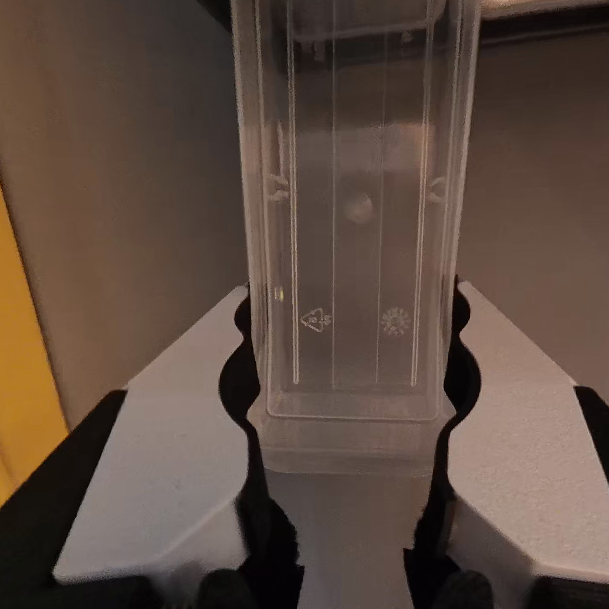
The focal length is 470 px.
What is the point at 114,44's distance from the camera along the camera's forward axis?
217 millimetres

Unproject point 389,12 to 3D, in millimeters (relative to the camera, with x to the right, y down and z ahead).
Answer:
(21, -69, 113)

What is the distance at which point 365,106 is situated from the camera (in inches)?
4.91

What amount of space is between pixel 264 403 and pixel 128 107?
161mm

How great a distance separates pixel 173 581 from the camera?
0.065 metres

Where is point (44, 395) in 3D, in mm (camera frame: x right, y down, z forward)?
(-128, 47, 252)

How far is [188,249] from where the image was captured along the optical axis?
0.773 ft

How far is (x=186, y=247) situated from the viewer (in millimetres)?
236

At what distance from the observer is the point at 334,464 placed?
12.8 cm

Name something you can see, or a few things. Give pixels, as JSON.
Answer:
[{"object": "black plastic drawer cabinet", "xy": [494, 26]}]

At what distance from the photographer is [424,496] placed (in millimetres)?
254

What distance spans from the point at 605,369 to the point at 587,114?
0.122 metres

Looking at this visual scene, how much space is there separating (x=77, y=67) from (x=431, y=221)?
0.179m

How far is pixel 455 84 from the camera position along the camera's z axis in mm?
116

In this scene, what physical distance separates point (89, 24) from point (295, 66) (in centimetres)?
14.0
